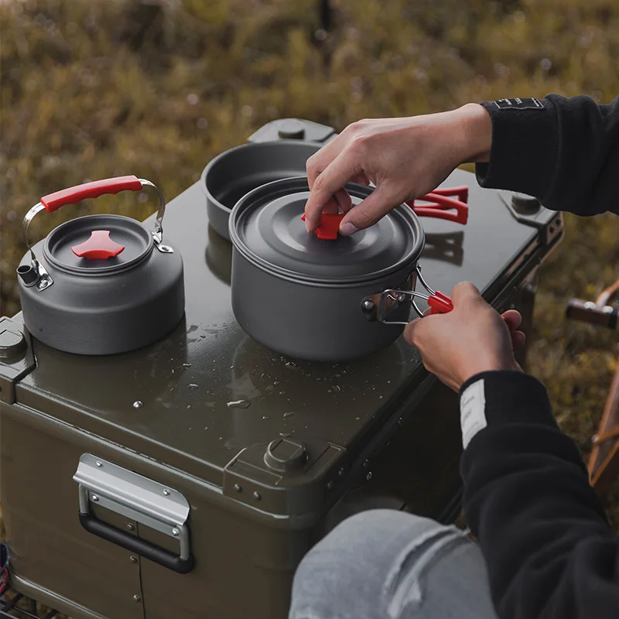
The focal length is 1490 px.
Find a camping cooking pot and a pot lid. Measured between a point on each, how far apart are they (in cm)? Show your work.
Camping cooking pot: at (323, 275), depth ~ 129.8 cm
Pot lid: at (312, 254), depth ~ 131.4 cm
Gap in the image plane ~ 2.2 cm
Depth gap = 131.4 - 129.8 = 1.6 cm
Distance = sqrt(gap in the image plane**2 + depth gap**2) = sqrt(2.2**2 + 1.6**2) = 2.7 cm
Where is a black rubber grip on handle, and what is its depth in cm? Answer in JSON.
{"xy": [136, 545], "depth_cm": 134.4}
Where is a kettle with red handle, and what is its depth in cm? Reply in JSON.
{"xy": [100, 276], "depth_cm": 132.2}
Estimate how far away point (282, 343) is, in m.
1.34
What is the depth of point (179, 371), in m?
1.35
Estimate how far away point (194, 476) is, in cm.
127.2
